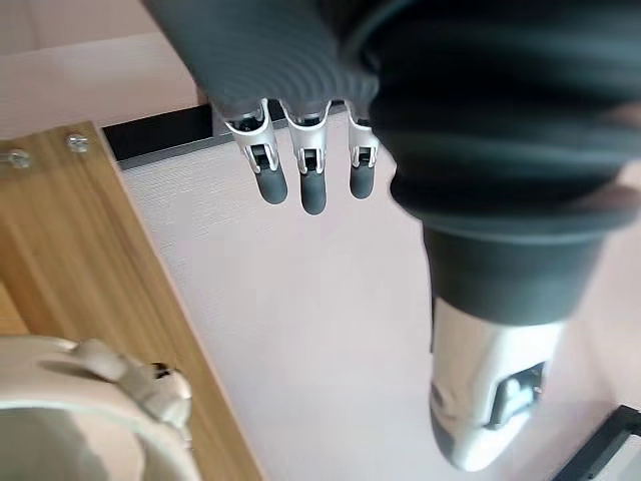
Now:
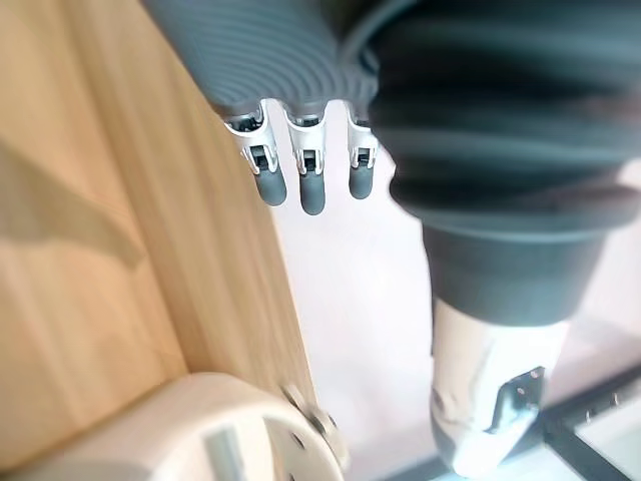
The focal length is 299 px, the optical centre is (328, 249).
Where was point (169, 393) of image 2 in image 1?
out of view
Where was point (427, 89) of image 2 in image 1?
on the gripper
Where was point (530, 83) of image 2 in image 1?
on the gripper
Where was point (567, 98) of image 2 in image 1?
on the gripper
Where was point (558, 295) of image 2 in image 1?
on the gripper
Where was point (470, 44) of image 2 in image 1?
on the gripper
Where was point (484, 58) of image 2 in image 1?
on the gripper
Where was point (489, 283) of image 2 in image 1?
on the gripper
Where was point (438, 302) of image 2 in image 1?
on the gripper
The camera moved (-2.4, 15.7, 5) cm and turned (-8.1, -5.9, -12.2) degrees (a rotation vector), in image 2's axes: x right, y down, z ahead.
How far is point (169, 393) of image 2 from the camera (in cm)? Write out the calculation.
In image 1: out of view, so can't triangulate
Depth by eye: about 12.8 cm
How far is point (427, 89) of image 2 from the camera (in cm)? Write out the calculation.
In image 1: it moves with the camera, so can't triangulate
Depth by eye: about 4.9 cm
